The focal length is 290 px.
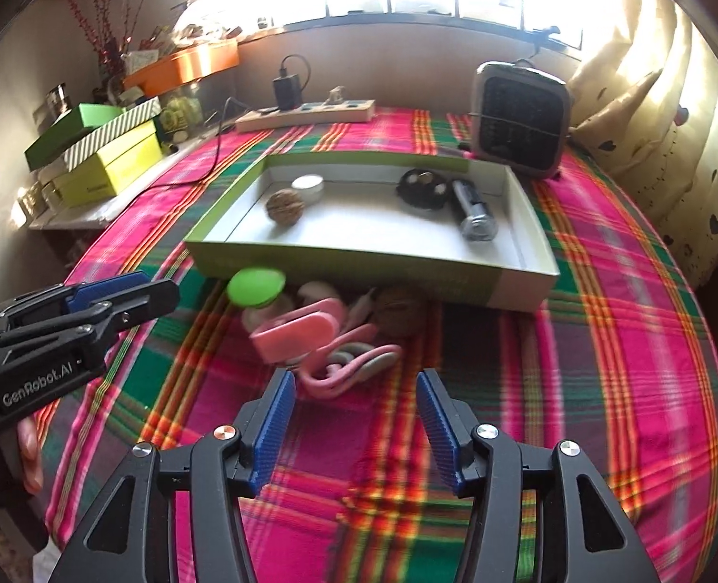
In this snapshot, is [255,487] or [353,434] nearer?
[255,487]

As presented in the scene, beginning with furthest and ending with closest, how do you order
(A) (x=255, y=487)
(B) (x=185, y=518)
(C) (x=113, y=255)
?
1. (C) (x=113, y=255)
2. (B) (x=185, y=518)
3. (A) (x=255, y=487)

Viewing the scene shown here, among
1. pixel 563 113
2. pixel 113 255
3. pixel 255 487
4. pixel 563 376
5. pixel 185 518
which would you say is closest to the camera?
pixel 255 487

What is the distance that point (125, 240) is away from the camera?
258 millimetres

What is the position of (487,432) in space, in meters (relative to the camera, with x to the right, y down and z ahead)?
(0.038, 0.041, 0.073)

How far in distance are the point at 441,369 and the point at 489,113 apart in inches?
11.15

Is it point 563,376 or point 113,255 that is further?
point 113,255

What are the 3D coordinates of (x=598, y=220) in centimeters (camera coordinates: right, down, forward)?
(27.0, -8.3, 24.1)

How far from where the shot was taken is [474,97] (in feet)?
0.864

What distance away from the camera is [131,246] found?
0.247 meters

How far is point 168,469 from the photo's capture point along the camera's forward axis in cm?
5.7

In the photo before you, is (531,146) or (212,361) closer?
(212,361)

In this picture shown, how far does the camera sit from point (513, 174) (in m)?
0.219

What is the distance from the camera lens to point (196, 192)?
1.005ft

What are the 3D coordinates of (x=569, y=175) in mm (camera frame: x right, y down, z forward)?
(298, -166, 313)

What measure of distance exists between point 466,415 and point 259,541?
10.8 centimetres

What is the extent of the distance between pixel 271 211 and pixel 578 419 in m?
0.254

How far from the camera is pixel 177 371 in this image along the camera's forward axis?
152 mm

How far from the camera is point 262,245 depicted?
0.164m

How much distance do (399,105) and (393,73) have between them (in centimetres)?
7.9

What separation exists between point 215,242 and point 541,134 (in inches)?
13.13

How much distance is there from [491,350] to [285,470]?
0.126 metres

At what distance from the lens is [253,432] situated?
7.5cm
